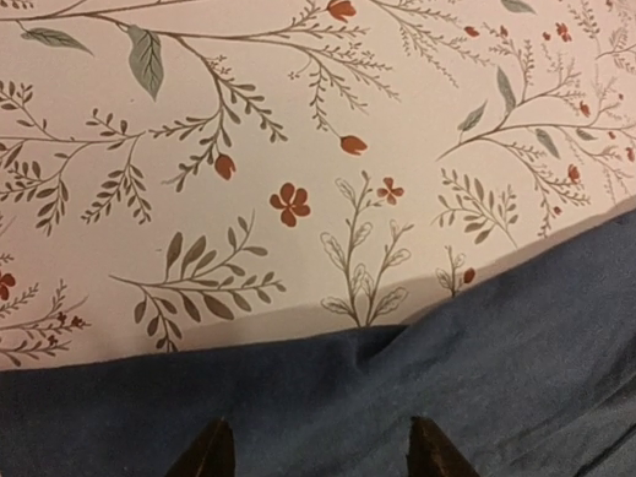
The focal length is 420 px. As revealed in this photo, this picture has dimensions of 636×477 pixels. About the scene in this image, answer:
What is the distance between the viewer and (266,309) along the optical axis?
0.537ft

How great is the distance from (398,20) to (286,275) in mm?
144

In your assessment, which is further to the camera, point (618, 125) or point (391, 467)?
point (618, 125)

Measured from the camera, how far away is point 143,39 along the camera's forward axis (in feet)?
0.530

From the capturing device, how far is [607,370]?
20.7cm

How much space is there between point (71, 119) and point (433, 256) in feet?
0.559

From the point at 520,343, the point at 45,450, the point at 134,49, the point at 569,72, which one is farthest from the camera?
the point at 569,72

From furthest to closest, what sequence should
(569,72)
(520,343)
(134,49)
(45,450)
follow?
(569,72) > (520,343) > (134,49) > (45,450)

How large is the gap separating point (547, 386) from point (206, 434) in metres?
0.188

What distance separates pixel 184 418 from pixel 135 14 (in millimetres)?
175

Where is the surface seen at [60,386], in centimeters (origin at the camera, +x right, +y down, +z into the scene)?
(-9.9, 5.8, 13.3)

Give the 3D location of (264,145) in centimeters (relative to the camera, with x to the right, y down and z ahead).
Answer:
(-2.3, -3.9, 17.1)

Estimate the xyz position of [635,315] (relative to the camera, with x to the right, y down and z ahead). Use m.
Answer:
(0.211, 0.053, 0.221)

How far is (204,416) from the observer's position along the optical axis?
13.9 cm

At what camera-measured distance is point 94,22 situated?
15.6cm

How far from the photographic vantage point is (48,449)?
130mm

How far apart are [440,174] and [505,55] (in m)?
0.097

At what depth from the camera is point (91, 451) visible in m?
0.134

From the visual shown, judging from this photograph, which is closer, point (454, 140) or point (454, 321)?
point (454, 321)

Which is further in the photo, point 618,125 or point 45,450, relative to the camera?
point 618,125

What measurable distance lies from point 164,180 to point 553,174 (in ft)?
0.672

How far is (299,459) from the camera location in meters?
0.156

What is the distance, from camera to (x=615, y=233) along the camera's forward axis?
22.1 centimetres
